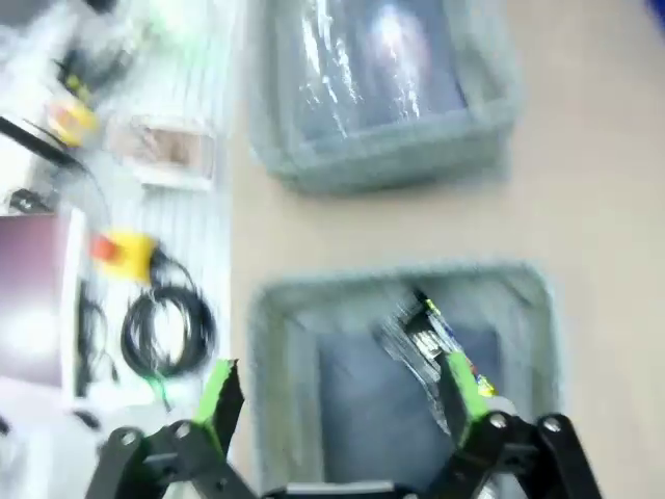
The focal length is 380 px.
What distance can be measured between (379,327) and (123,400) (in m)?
0.381

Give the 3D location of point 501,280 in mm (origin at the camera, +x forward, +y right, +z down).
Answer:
(276, 134, 18)

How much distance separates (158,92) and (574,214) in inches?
28.56

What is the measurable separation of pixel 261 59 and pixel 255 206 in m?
0.151

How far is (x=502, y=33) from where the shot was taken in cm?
23.1

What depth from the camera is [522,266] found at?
23.0cm

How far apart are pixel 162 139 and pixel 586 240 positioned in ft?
1.891

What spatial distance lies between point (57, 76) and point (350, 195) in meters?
0.802

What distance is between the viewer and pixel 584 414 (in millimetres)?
263

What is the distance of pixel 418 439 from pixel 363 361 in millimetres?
86

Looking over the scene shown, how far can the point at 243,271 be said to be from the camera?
37.2cm

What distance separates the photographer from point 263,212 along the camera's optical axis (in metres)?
0.379

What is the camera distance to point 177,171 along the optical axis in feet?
1.735

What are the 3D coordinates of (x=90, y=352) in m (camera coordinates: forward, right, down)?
(0.551, -0.425, 0.169)

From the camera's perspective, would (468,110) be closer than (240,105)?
Yes

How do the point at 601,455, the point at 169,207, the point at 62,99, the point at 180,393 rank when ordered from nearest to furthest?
1. the point at 601,455
2. the point at 180,393
3. the point at 169,207
4. the point at 62,99

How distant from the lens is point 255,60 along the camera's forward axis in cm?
31.9

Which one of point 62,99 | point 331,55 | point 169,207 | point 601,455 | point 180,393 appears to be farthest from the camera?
point 62,99

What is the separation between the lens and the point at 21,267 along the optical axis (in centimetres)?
52.4

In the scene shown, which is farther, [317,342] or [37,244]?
[37,244]

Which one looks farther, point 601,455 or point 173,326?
point 173,326

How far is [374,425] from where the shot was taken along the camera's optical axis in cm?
30.6

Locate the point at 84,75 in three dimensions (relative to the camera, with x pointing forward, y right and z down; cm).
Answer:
(68.8, -59.7, -43.8)
